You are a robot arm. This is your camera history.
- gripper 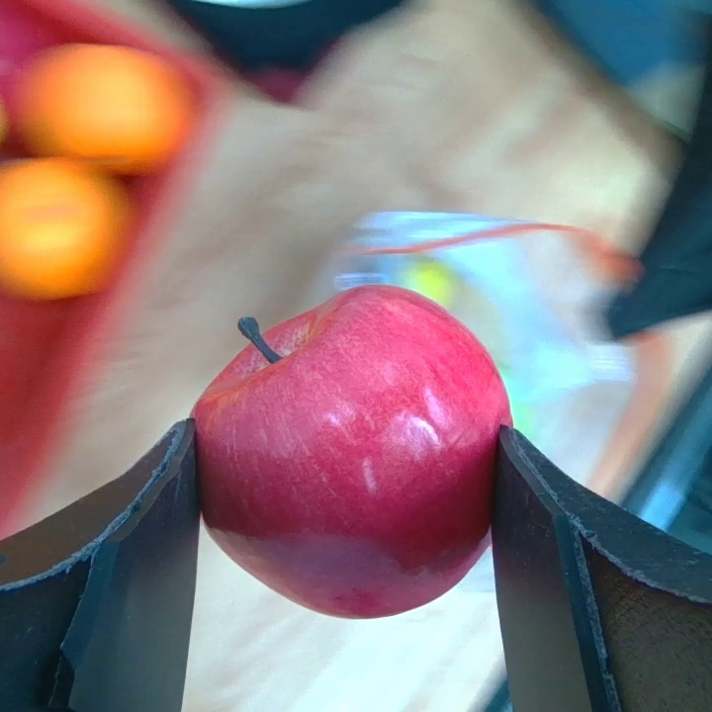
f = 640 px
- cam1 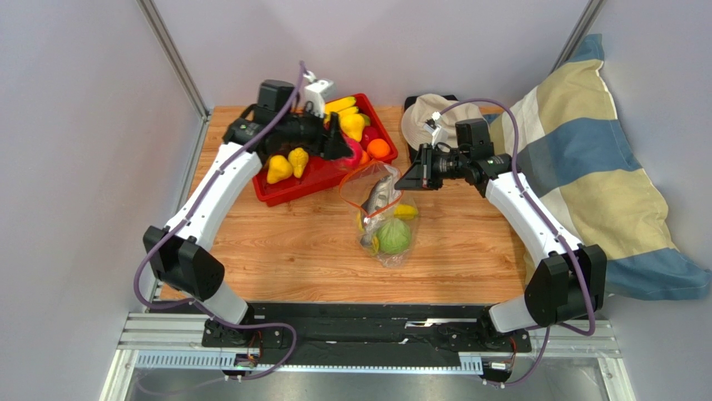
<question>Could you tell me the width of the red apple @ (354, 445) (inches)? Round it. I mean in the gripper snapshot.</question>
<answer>3</answer>
